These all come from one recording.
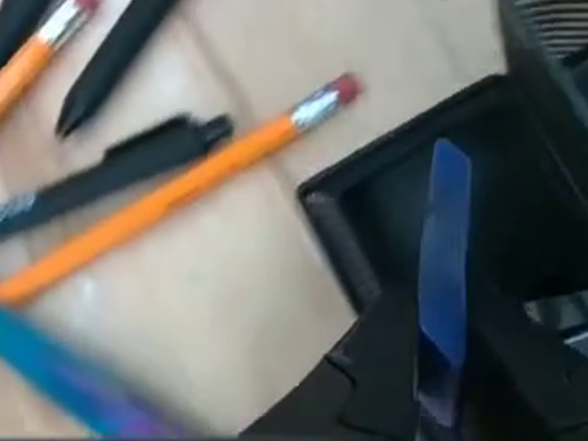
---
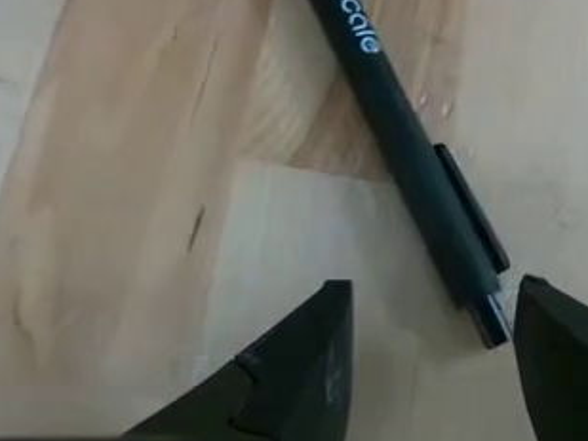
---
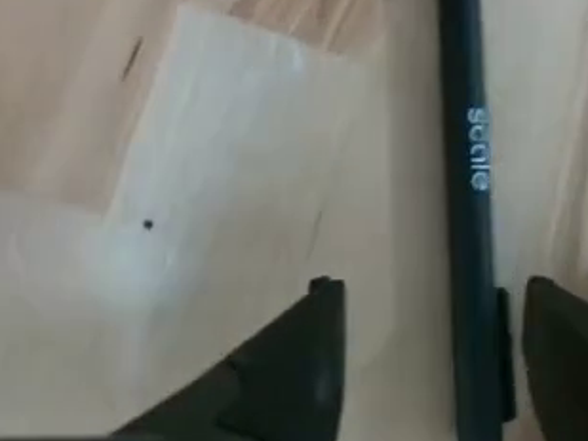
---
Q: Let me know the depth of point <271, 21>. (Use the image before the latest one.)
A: The image puts point <271, 21> at a depth of 140 millimetres.
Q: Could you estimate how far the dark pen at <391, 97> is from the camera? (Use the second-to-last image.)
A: Along the camera's viewing axis, the dark pen at <391, 97> is 129 millimetres out.
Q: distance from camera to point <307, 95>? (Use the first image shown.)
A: Point <307, 95> sits 181 millimetres from the camera.
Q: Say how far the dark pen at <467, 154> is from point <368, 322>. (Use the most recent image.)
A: A straight line from the dark pen at <467, 154> to point <368, 322> would be 43 millimetres long.
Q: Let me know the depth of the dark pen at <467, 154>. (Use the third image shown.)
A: The dark pen at <467, 154> lies at roughly 134 millimetres from the camera.
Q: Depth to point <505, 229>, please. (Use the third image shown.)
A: The range from the camera to point <505, 229> is 140 millimetres.
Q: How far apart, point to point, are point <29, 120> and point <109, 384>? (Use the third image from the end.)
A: The distance from point <29, 120> to point <109, 384> is 88 millimetres.
